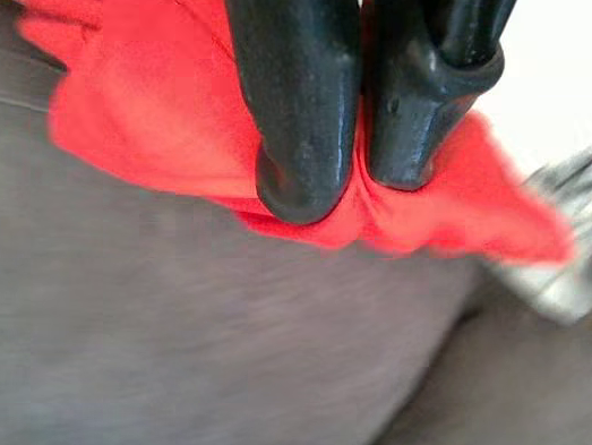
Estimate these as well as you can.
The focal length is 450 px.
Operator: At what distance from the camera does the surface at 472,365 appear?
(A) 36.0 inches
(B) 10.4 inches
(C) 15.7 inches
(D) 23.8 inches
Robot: (C)
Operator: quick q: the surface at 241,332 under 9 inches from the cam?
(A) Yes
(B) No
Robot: (B)
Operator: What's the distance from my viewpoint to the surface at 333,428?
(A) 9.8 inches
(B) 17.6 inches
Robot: (B)
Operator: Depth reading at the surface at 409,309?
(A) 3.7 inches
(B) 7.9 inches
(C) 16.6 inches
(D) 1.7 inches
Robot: (C)
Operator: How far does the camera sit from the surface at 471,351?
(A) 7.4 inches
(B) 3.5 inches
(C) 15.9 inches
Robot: (C)
